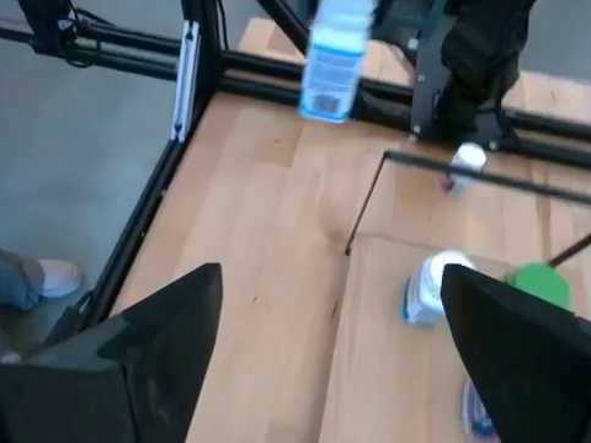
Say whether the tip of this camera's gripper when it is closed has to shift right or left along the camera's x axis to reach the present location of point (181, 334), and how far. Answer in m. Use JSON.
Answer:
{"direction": "left", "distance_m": 0.032}

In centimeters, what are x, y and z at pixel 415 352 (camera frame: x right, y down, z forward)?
(11.6, 12.6, 38.4)

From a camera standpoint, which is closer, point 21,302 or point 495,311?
point 495,311

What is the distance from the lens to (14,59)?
1.773 meters

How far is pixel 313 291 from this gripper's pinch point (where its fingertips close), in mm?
349

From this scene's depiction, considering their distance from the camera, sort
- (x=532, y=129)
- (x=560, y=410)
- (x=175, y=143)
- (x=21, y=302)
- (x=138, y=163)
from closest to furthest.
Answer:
(x=560, y=410) < (x=175, y=143) < (x=532, y=129) < (x=21, y=302) < (x=138, y=163)

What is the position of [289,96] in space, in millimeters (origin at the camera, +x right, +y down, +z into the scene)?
(-8, -183, 583)

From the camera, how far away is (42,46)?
578mm

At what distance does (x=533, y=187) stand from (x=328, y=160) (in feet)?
0.910

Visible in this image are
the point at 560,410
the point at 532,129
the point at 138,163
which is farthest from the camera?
the point at 138,163

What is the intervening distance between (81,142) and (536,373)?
70.22 inches

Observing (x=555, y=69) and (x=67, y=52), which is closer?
(x=67, y=52)

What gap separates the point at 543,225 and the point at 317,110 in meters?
0.390

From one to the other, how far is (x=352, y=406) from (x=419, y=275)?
5.22 inches

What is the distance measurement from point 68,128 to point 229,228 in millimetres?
1454

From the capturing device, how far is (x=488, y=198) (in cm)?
53.6

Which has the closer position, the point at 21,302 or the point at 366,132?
the point at 366,132

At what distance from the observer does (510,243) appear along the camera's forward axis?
50.2 centimetres

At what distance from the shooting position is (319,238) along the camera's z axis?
0.488 metres

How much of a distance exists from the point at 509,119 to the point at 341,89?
1.382 ft

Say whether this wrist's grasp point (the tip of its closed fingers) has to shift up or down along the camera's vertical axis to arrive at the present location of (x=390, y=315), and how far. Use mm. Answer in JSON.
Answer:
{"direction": "down", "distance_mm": 76}

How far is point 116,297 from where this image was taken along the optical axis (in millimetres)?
440

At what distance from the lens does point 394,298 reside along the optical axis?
1.343ft

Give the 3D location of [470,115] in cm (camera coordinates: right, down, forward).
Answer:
(24.3, -14.7, 55.1)

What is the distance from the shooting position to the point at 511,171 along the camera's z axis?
1.842ft

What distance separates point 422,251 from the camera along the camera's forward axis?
0.437 m

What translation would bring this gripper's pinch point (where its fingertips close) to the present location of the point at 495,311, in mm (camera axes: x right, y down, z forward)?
(32, 1, -26)
